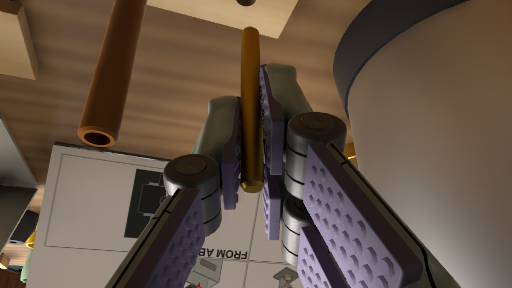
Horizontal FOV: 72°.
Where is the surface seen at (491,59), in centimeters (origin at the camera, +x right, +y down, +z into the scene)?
(10.1, -3.6, 15.1)

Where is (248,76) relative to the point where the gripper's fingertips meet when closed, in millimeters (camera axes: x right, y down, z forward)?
(-1, -23, 6)

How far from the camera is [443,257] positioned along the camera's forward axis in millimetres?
136

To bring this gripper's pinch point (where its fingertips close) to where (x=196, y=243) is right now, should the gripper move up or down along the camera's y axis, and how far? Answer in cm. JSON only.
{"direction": "down", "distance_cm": 2.8}

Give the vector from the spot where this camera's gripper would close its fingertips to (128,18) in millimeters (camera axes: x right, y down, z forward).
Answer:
(-46, -44, 3)

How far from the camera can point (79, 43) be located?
0.749 feet

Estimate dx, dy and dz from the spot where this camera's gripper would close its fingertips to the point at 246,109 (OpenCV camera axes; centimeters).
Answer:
(-0.2, -1.0, -0.2)

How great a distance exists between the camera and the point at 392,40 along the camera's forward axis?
18.9cm

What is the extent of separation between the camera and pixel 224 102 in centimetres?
13.1

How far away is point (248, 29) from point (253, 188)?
2.80 inches

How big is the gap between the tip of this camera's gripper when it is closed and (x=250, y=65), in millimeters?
29

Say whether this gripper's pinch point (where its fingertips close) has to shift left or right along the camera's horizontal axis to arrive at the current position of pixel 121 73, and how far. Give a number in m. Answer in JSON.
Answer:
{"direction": "left", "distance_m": 0.045}

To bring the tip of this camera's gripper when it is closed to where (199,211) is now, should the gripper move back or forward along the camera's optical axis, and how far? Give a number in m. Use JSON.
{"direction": "back", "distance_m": 0.041}

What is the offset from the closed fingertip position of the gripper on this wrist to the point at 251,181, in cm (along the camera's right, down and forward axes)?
(0.0, 1.5, -1.7)

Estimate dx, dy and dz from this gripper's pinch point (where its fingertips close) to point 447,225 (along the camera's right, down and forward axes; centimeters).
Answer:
(7.6, 3.5, 0.8)

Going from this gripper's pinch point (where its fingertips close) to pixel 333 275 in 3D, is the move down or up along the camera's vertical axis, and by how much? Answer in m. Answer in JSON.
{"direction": "down", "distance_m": 0.033}

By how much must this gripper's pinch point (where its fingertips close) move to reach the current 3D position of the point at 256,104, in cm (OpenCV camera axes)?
(0.2, -1.2, -0.1)

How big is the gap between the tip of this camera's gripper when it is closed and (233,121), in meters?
0.013
